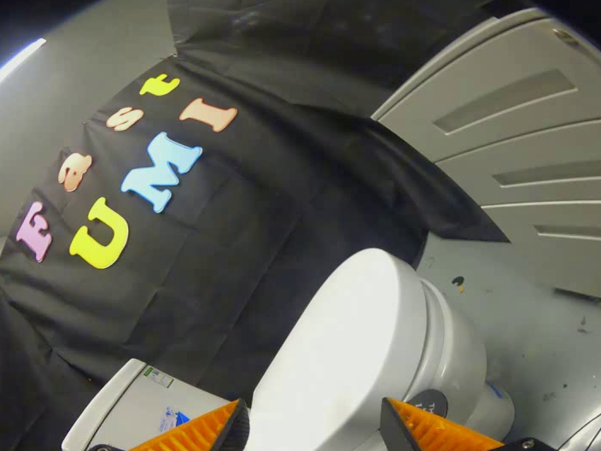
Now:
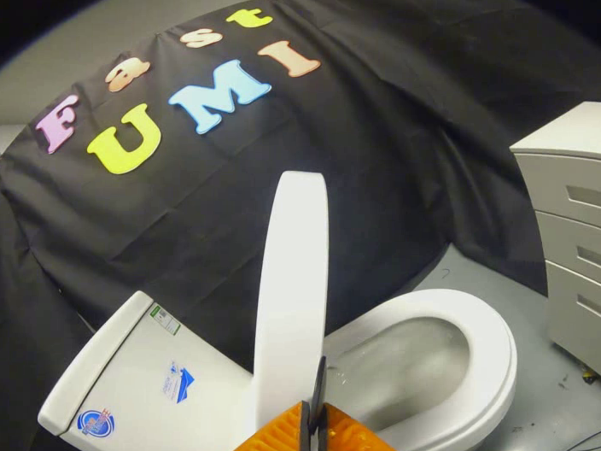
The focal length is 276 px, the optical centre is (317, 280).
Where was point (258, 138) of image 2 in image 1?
[208, 201]
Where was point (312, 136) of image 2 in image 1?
[254, 182]
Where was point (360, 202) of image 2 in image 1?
[323, 226]
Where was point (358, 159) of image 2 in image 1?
[303, 188]
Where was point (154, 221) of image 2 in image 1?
[149, 299]
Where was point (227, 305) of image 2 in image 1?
[235, 357]
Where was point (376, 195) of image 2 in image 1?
[335, 214]
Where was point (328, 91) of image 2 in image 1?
[253, 133]
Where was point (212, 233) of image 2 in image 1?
[203, 296]
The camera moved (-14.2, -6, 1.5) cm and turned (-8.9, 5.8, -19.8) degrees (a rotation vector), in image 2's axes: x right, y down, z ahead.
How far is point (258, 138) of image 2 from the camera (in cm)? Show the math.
Match in image 1: (208, 201)
Lens distortion: too large to triangulate
Depth by eye ≈ 88.0 cm
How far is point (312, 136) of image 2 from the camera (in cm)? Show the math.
Match in image 1: (254, 182)
Lens distortion: too large to triangulate
Depth by eye ≈ 92.1 cm
